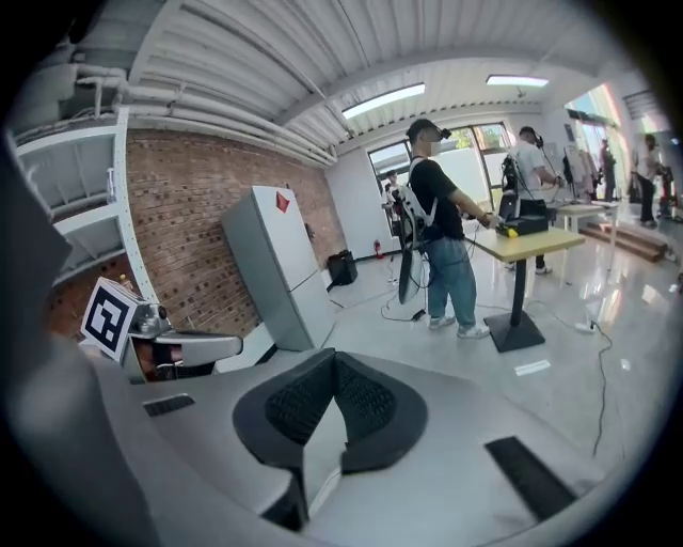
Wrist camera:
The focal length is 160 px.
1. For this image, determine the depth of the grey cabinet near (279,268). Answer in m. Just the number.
1.162
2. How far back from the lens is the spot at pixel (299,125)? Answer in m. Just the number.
2.002
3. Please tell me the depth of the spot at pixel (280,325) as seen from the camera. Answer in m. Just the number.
1.417
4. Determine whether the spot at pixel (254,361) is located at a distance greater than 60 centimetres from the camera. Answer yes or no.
Yes.
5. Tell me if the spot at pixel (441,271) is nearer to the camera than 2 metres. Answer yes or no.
Yes.
